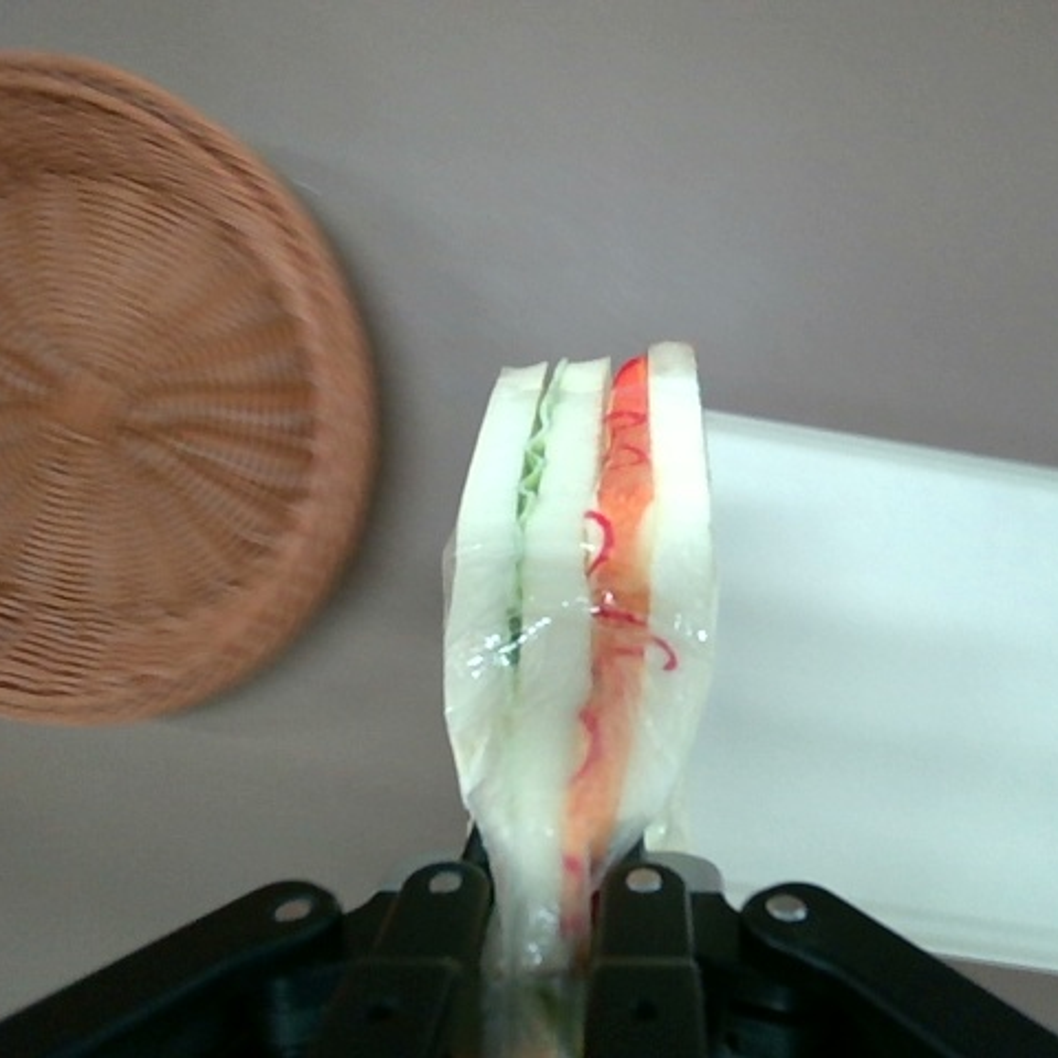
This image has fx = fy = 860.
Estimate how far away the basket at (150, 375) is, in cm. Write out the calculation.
Real size: about 27.4 cm
Opposite edges: (148, 87), (148, 715)
Size in pixels = 715 - 87 = 628 px
Depth = focal length * real size / size in pixels = 860 * 27.4 / 628 = 37.5 cm
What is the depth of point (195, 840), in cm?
46.1
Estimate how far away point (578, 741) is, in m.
0.134
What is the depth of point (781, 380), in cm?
42.8
